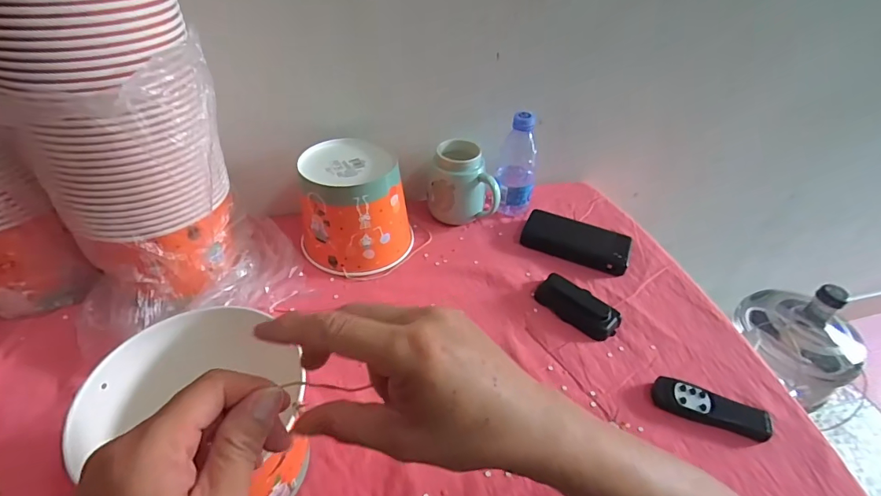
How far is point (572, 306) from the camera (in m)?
0.560
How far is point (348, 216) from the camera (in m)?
0.549
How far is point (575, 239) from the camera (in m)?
0.639
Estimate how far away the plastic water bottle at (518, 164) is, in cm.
69.5
